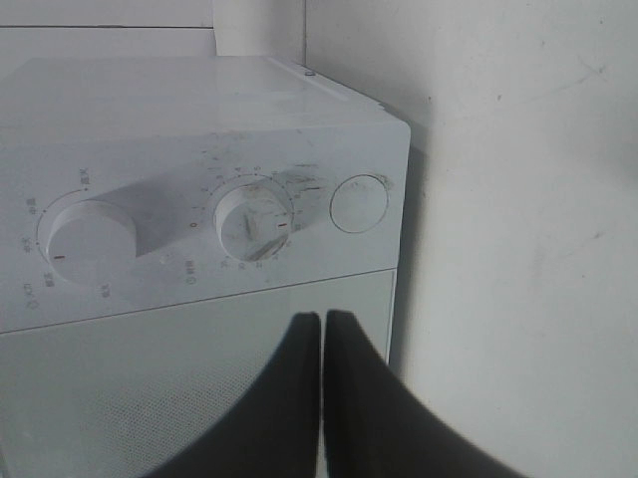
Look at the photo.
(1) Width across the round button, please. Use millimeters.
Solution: 34 mm
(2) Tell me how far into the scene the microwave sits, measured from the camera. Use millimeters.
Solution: 306 mm, roughly.
